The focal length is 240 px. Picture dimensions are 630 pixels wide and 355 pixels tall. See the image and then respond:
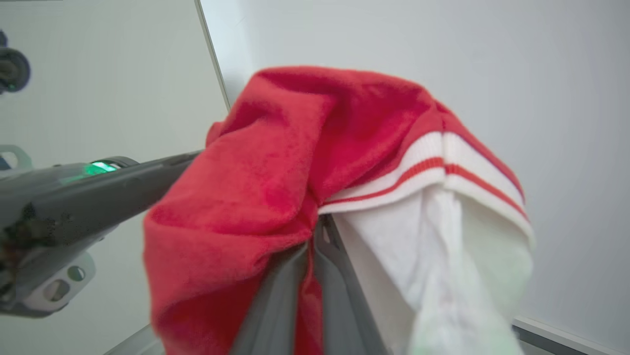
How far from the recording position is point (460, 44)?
15.58 inches

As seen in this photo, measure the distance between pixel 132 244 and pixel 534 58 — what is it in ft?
2.911

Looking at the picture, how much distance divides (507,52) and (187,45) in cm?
72.0

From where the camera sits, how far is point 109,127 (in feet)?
1.840

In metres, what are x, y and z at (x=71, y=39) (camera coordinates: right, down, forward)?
(-0.517, -0.334, 0.488)

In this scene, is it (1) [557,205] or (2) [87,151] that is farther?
(2) [87,151]

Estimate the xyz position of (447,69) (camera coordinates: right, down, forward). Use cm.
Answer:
(24.2, -22.6, 42.6)

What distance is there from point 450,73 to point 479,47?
0.057 meters

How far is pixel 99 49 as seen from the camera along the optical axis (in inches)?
20.78

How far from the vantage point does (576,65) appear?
30.8 centimetres

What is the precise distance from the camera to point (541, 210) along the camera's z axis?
1.367 ft

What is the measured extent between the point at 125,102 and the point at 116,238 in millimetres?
329

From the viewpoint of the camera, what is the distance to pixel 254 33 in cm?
74.0

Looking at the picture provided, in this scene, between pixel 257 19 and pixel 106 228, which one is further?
pixel 257 19

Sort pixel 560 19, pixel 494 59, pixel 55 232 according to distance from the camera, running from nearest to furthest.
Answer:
pixel 55 232 → pixel 560 19 → pixel 494 59

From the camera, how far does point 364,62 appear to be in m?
0.534

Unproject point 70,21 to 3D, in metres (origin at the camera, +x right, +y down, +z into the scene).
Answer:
(-0.510, -0.365, 0.476)

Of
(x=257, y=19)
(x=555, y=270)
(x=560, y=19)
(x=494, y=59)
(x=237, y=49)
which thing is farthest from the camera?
(x=237, y=49)

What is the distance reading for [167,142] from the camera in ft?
2.074

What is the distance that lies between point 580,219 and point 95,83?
1.001 m

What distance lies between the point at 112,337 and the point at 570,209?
3.372 feet

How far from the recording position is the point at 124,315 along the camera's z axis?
1.990ft
